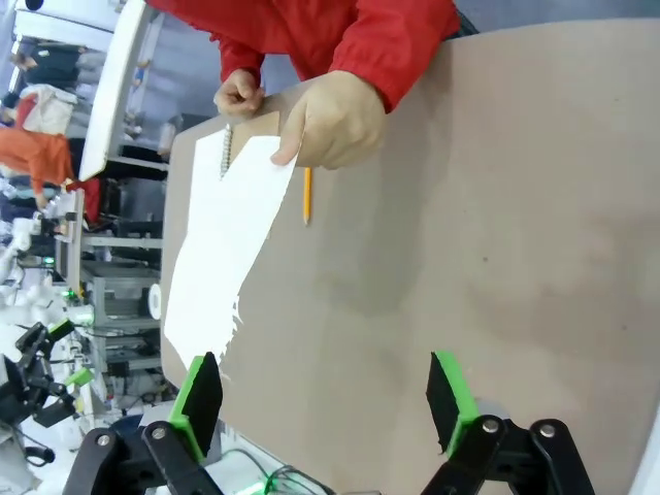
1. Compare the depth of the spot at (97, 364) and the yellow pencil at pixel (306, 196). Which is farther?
The spot at (97, 364)
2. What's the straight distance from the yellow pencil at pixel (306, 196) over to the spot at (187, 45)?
3.42 m
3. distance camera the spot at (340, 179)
0.48 m
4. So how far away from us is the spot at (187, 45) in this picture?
3.00 m
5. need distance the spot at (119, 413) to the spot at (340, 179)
2.55 m
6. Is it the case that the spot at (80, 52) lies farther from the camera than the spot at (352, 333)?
Yes
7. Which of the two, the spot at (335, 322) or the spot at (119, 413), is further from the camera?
The spot at (119, 413)
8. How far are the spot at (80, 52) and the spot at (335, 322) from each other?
4.73 m
